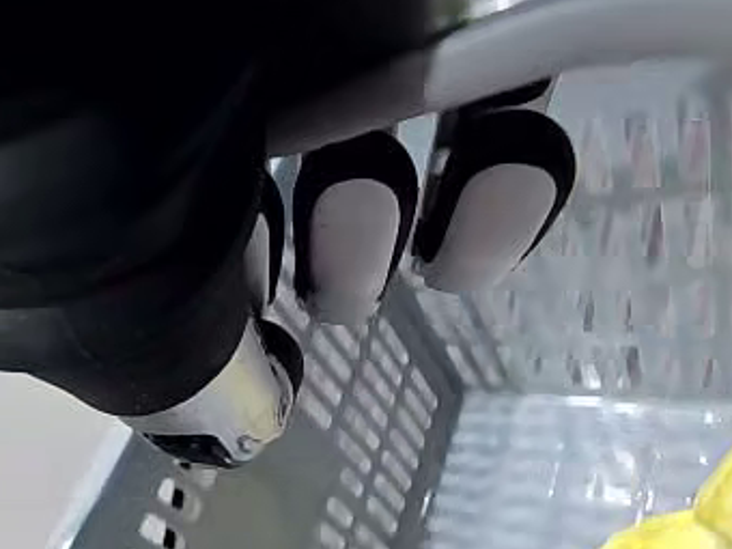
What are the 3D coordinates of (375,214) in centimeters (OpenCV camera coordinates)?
(0.1, -0.9, 10.4)

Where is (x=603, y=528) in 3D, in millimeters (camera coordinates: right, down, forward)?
(107, 116, 306)

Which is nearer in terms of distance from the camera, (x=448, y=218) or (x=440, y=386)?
(x=448, y=218)

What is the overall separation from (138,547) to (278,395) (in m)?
0.14

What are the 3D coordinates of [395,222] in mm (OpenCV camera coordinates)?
(4, -8, 106)

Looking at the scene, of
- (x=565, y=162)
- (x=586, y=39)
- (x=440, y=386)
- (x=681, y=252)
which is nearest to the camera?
(x=586, y=39)

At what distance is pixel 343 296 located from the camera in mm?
115

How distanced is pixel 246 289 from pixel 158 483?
160 mm

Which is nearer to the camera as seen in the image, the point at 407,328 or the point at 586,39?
the point at 586,39

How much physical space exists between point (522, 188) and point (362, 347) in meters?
0.21

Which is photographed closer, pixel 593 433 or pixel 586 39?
pixel 586 39

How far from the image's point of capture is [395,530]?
0.31 meters

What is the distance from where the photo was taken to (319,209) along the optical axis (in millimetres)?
103

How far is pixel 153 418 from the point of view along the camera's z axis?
0.09 metres

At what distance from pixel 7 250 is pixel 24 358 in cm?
2.1

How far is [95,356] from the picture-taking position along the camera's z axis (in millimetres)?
66

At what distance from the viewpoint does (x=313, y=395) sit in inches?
11.00

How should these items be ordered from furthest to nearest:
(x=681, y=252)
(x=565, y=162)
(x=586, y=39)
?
(x=681, y=252)
(x=565, y=162)
(x=586, y=39)

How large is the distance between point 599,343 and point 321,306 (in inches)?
9.46

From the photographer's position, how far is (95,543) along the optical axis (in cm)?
18.9

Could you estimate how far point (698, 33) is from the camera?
6.8 centimetres

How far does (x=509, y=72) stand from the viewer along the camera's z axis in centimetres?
7.2
